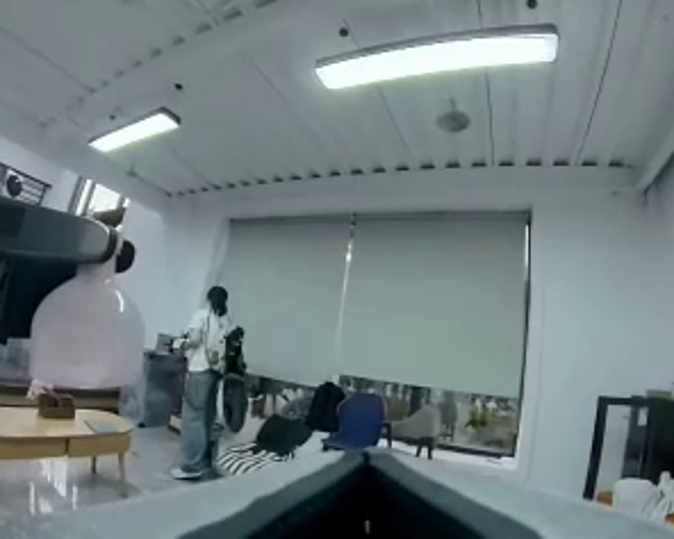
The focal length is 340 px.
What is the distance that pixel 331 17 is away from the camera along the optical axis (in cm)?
159.7

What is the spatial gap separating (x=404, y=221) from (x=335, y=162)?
94.8cm

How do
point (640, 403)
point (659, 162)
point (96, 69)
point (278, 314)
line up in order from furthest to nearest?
point (278, 314)
point (96, 69)
point (659, 162)
point (640, 403)

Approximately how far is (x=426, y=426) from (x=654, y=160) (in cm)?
281.7

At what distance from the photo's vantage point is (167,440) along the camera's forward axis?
312.3cm

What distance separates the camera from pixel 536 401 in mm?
2453

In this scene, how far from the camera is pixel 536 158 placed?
274.9 cm

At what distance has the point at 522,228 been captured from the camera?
2999mm

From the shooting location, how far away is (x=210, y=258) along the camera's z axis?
4320mm

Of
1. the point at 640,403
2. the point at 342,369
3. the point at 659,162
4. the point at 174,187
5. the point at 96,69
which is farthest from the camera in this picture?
the point at 174,187

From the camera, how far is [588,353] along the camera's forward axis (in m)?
2.360

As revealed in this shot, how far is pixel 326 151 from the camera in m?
3.309

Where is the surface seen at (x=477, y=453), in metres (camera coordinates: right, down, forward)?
(1.242, 1.657, 2.687)

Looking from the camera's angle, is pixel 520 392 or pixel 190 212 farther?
pixel 190 212

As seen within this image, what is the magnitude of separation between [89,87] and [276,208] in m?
2.348

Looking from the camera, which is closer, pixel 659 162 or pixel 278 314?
pixel 659 162

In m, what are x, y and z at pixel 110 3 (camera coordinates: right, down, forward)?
(-1.521, -1.764, 1.734)

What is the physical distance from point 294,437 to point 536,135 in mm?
3420

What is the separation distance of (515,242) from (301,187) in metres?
2.420

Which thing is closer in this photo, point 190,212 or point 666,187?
point 666,187

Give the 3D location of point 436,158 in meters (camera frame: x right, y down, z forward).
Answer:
(0.930, -1.066, 3.093)

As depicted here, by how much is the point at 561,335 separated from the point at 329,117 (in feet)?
8.835

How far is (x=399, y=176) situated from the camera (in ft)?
11.326
